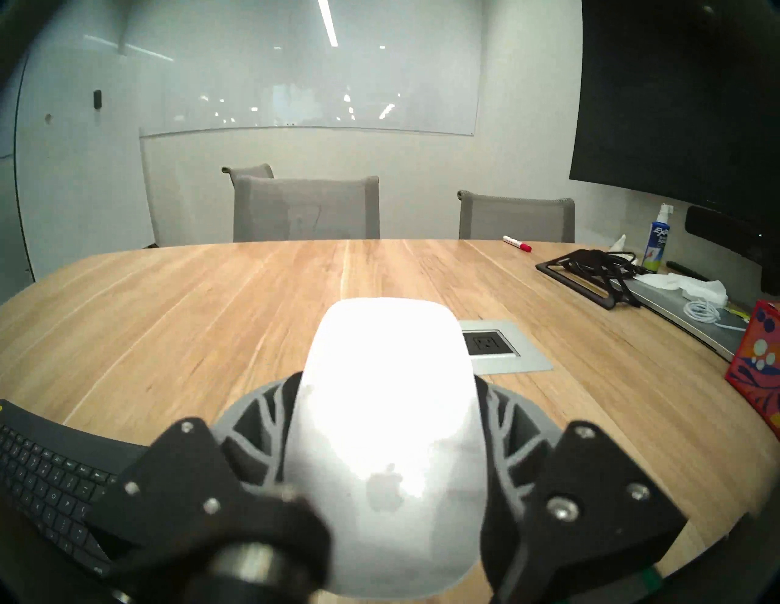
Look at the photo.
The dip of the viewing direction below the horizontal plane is 26°.
